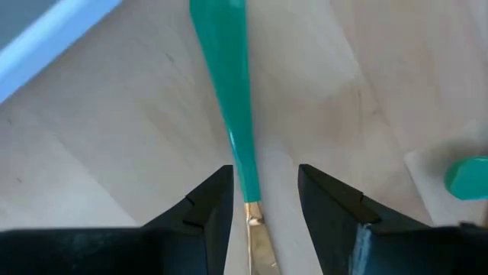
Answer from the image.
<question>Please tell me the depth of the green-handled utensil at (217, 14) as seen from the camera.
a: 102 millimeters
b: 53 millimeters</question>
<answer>a</answer>
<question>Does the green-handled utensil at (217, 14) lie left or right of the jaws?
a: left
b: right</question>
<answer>a</answer>
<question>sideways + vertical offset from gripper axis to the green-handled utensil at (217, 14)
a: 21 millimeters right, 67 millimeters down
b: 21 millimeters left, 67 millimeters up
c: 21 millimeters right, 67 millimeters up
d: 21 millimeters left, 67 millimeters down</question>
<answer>b</answer>
